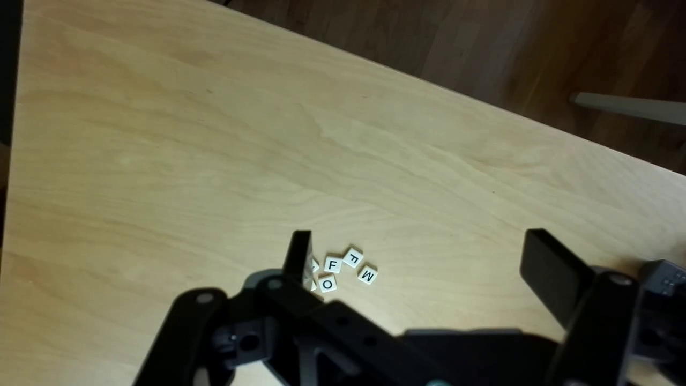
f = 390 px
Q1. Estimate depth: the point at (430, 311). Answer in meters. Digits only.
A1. 0.494

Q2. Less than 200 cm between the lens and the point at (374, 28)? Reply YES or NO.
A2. YES

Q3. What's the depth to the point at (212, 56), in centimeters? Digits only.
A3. 38.5

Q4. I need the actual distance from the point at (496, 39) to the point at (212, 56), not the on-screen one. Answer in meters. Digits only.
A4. 1.050

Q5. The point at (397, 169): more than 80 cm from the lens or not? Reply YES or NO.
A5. NO

